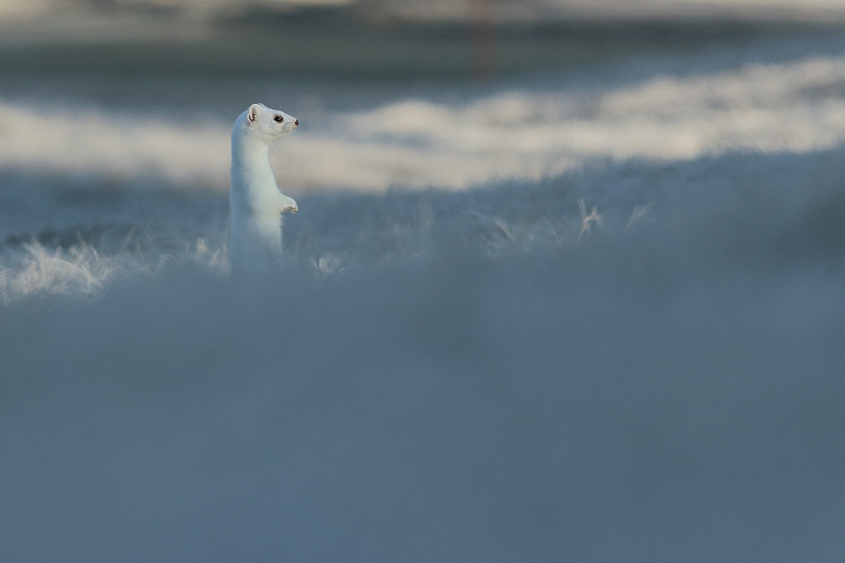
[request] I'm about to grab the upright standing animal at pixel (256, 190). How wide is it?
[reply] About 5.7 cm.
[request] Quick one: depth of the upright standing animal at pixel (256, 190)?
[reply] About 95.3 cm.
